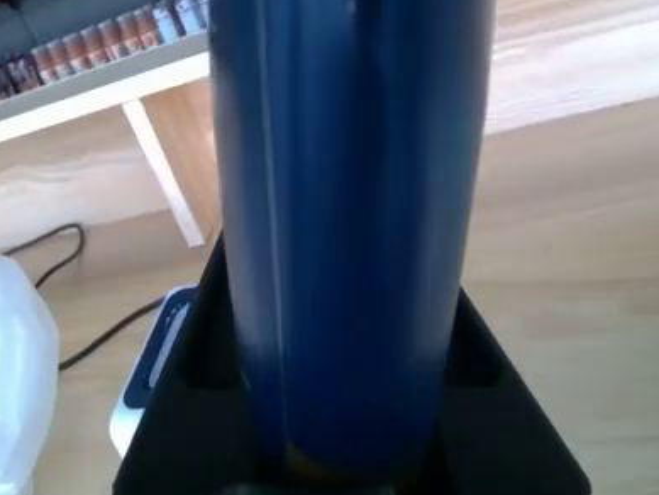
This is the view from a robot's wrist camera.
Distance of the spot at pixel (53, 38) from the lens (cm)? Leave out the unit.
189.8
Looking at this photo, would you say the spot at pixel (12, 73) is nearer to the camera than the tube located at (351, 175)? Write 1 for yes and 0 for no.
0
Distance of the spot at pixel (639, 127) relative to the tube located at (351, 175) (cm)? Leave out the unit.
51.5
